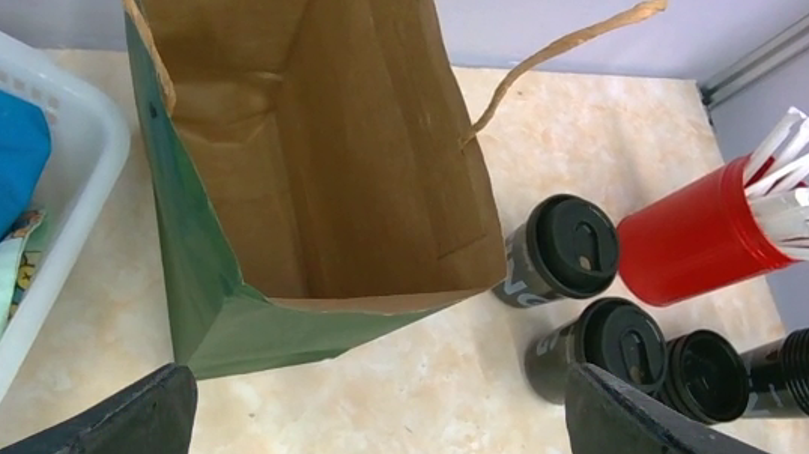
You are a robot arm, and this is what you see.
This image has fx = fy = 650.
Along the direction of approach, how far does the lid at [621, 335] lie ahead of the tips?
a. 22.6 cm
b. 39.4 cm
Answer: a.
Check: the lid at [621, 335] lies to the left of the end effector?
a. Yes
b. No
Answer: b.
